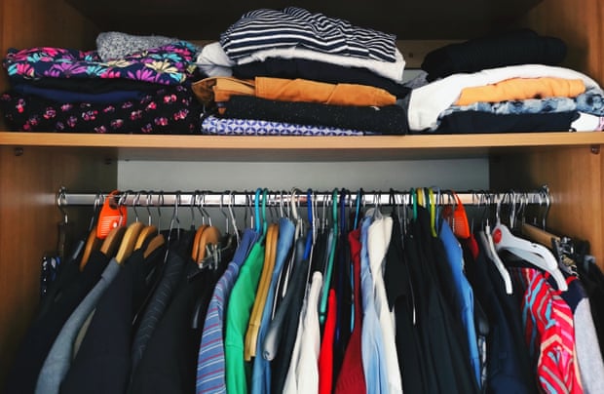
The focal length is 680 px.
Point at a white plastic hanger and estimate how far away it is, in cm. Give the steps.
Pixel: (527, 251)
Edges: (494, 226), (567, 285)
Size in the image = √((567 − 494)² + (285 − 226)²) = 94 px
True size ≈ 15.4 cm
Distance from the camera = focal length × true size / size in the image = 680 × 15.4 / 94 = 111.4 cm
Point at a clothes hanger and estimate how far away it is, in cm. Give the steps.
Pixel: (330, 258)
Edges: (321, 323), (337, 189)
Size in the image = √((337 − 321)² + (323 − 189)²) = 135 px
True size ≈ 20.7 cm
Distance from the camera = focal length × true size / size in the image = 680 × 20.7 / 135 = 104.3 cm
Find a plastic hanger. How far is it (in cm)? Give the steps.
Pixel: (493, 253)
Edges: (480, 197), (509, 294)
Size in the image = √((509 − 480)² + (294 − 197)²) = 101 px
True size ≈ 17.1 cm
Distance from the camera = focal length × true size / size in the image = 680 × 17.1 / 101 = 115.1 cm
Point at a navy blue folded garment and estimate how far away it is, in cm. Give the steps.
Pixel: (321, 115)
Edges: (226, 105), (407, 121)
Size in the image = √((407 − 226)² + (121 − 105)²) = 182 px
True size ≈ 28.8 cm
Distance from the camera = focal length × true size / size in the image = 680 × 28.8 / 182 = 107.6 cm
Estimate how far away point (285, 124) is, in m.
1.090
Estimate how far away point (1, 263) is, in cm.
106.7
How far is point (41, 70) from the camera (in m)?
1.086
